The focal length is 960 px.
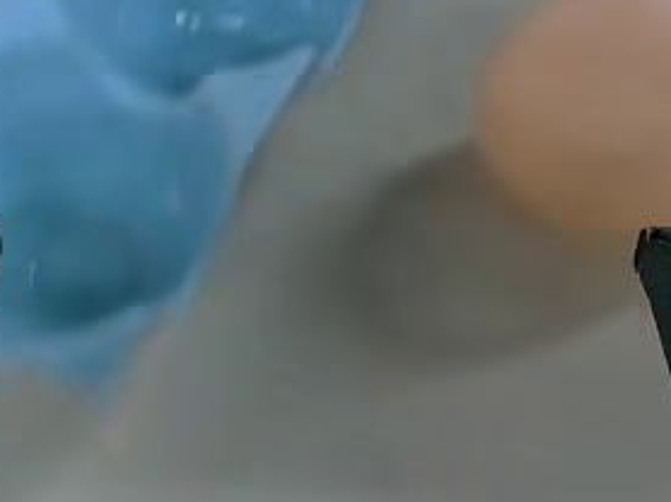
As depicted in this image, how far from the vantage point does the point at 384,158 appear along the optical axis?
0.167 meters

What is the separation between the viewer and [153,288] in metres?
0.145

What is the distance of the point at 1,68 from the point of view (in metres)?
0.137

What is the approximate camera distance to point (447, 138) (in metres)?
0.167

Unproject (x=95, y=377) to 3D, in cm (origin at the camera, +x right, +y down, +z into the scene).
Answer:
(-3.4, 1.8, 13.3)

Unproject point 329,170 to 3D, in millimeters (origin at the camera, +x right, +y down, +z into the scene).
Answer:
(-1, -14, 167)

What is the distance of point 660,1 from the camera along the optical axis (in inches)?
5.09

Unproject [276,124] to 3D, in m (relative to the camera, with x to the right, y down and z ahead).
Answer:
(-0.011, -0.023, 0.173)

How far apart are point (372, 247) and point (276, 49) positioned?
0.040m

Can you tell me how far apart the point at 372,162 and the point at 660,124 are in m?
0.053

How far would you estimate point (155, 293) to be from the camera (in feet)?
0.471

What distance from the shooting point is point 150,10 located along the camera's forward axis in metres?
0.162

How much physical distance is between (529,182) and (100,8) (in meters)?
0.074

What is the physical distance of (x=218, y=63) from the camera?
16.5cm

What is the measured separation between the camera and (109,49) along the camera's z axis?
5.91 inches
